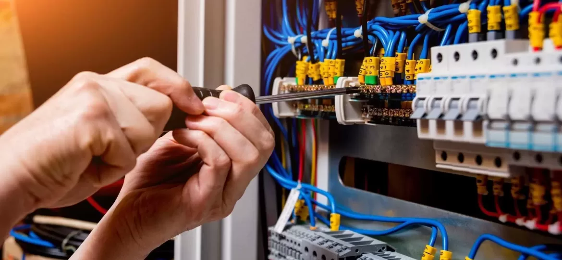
> size check: the screwdriver shaft near (306, 94) or the screwdriver near (250, 94), which wins?
The screwdriver
> What's the distance to the screwdriver shaft near (306, 94) from the camera position?
21.9 inches
> Compute the depth of the bundle of blue wires near (356, 215) in camera coordinates.
25.0 inches
> The bundle of blue wires near (356, 215) width?
0.7 inches
